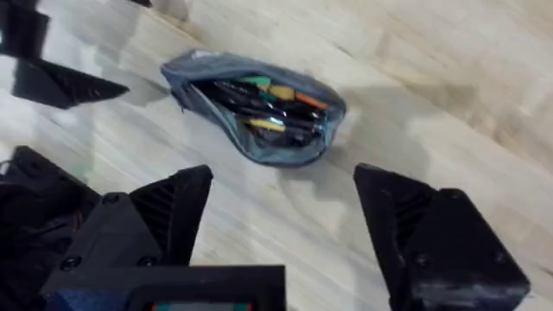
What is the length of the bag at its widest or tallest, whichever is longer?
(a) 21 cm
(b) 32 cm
a
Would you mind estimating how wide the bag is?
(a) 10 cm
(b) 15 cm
a
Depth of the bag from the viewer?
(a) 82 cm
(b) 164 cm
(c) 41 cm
c
